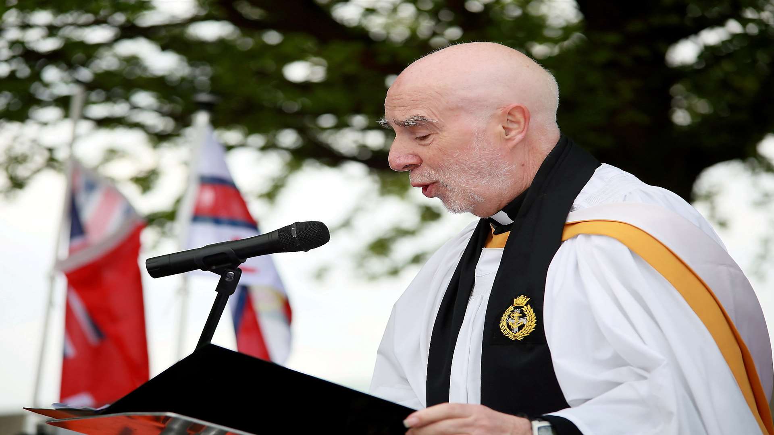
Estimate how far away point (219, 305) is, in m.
2.088
